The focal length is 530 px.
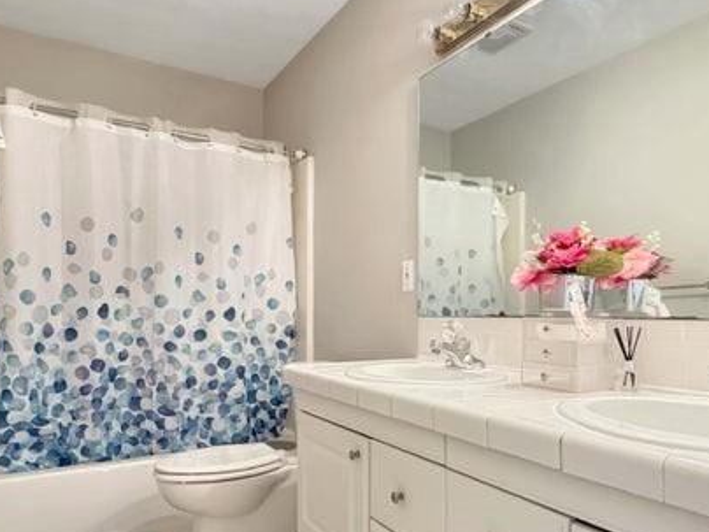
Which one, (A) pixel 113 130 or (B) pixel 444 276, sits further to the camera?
(A) pixel 113 130

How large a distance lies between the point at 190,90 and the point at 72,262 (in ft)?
4.19

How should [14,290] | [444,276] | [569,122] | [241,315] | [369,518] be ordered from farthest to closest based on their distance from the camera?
1. [241,315]
2. [14,290]
3. [444,276]
4. [569,122]
5. [369,518]

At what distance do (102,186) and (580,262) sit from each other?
193cm

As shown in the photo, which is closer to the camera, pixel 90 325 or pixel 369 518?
pixel 369 518

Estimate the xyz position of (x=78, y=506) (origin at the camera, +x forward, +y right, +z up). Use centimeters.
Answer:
(207, -106, -94)

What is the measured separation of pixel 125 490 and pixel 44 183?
1244mm

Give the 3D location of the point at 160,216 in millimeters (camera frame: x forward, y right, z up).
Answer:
(2405, -821, 198)

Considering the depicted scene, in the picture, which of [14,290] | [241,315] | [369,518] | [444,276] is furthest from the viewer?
[241,315]

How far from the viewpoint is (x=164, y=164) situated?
2435 mm

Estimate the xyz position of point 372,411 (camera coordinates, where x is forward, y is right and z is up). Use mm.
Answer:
(1177, 44, -331)

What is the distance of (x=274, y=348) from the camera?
8.37 ft

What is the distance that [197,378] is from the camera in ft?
7.79

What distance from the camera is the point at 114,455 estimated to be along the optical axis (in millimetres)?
2223

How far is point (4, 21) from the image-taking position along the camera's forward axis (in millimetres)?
2656

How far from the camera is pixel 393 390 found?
1.12 m

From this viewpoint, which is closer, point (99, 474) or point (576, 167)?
point (576, 167)

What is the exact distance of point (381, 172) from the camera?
210cm

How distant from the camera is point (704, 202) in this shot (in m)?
1.07

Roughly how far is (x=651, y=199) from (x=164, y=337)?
1.95 meters

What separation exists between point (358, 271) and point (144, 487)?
124 cm

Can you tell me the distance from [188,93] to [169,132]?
2.33ft

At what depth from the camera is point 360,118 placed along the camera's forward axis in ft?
7.41
